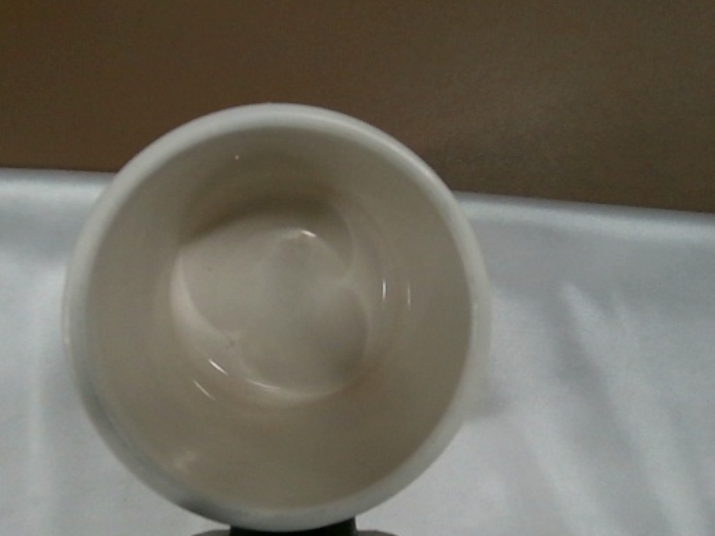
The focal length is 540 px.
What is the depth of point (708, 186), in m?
0.24
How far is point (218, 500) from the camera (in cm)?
13.2
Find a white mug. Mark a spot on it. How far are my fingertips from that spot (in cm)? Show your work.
Where the fingertips would meet: pixel (300, 505), depth ~ 16.4 cm
White mug: pixel (278, 312), depth ~ 19.9 cm
Ahead = object depth - fingertip depth = 19.9 - 16.4 = 3.5 cm
Right of the fingertips ~ -1.0 cm
Down from the fingertips ~ -5.9 cm
Total distance = sqrt(ahead**2 + right**2 + down**2) = sqrt(3.5**2 + (-1.0)**2 + (-5.9)**2) = 6.9 cm
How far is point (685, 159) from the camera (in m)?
0.24
